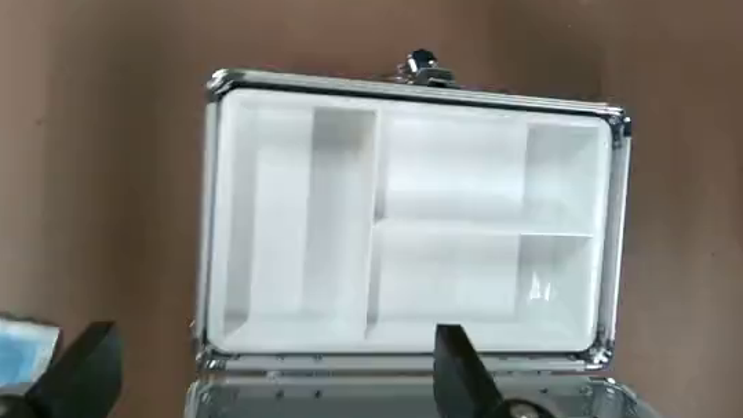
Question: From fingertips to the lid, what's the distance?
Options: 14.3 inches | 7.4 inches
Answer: 7.4 inches

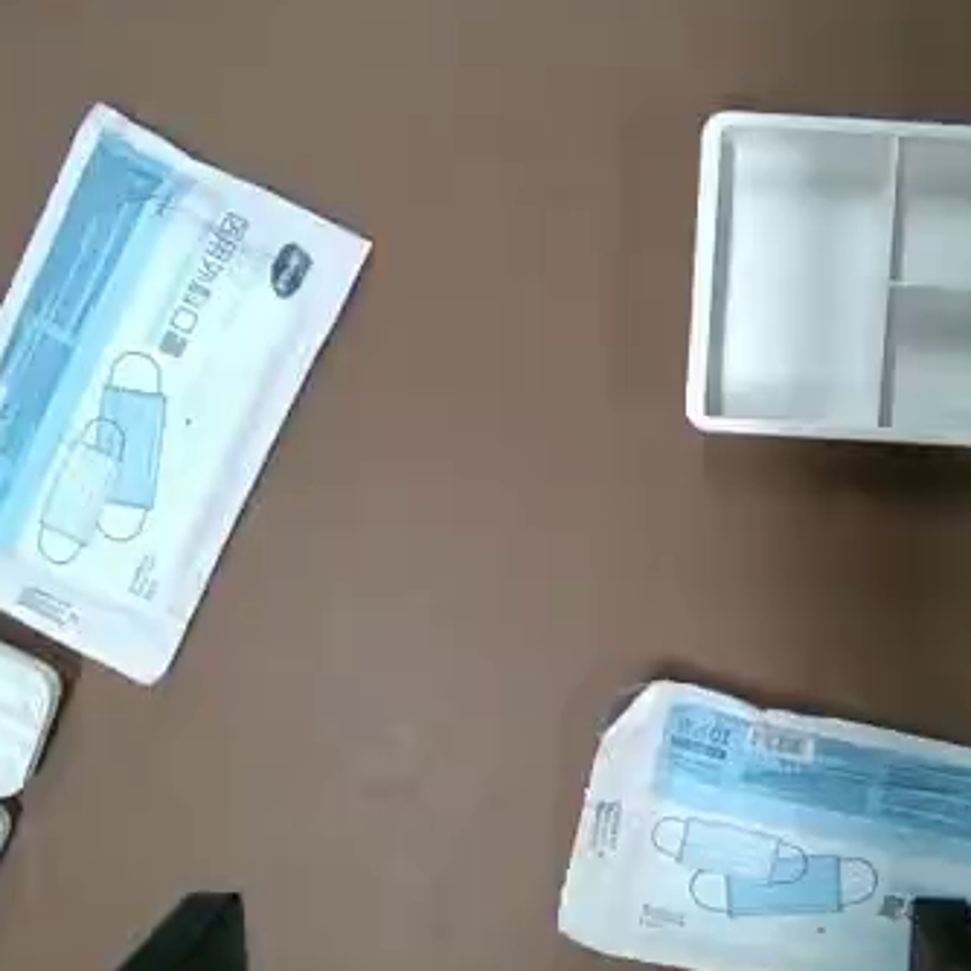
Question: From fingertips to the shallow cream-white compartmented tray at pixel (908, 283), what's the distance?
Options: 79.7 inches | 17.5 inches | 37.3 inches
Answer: 17.5 inches

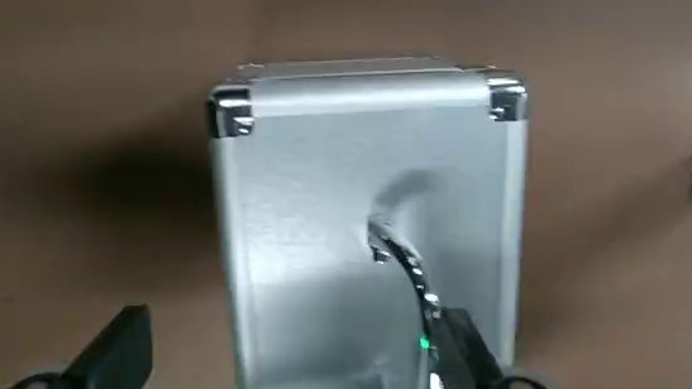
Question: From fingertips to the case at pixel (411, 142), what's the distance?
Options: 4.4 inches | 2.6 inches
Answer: 4.4 inches

